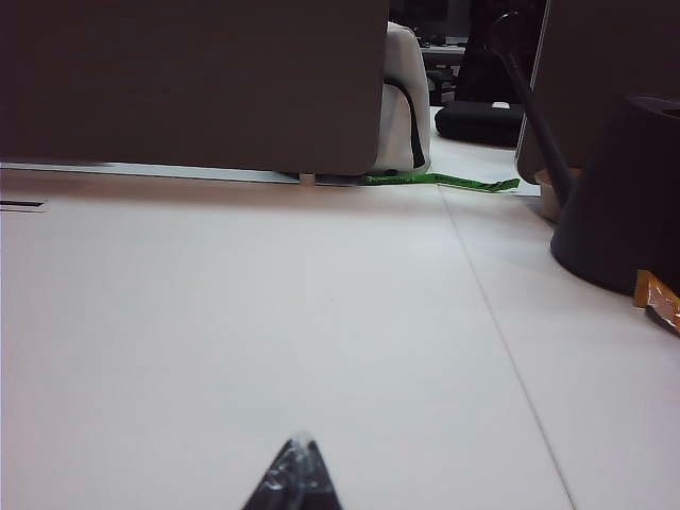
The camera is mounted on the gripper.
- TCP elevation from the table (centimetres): 16
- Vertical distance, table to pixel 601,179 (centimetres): 10
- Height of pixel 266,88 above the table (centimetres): 14
